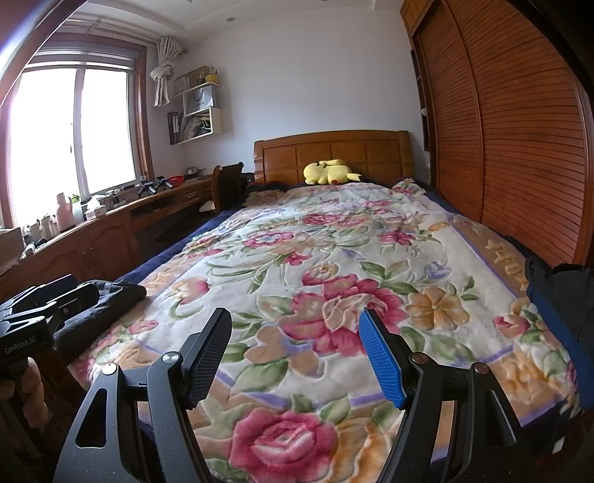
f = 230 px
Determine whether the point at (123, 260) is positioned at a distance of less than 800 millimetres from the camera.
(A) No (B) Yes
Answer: A
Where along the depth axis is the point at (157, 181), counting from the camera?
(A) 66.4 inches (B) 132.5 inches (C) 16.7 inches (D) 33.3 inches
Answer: A
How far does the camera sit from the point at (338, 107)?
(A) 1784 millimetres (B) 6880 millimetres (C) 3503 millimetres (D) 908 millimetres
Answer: A
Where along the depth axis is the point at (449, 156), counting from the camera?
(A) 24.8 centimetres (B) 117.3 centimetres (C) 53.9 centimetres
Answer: B
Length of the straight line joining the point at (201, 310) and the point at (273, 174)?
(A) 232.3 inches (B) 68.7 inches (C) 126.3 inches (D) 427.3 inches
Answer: B
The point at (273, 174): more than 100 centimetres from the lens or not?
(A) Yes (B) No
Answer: A
